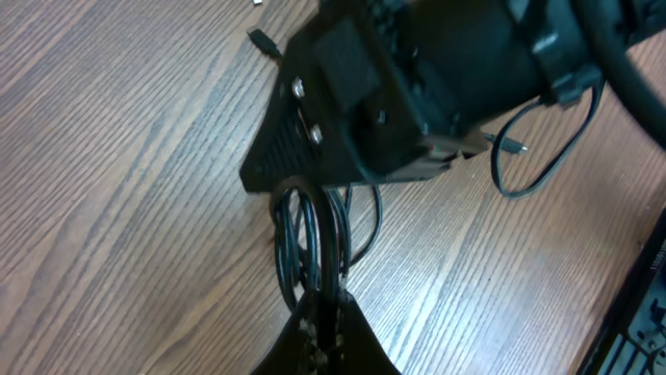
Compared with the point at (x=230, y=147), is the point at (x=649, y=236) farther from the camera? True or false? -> true
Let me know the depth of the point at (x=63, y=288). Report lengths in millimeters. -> about 258 millimetres
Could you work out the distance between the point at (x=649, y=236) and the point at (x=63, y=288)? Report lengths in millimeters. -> about 600 millimetres
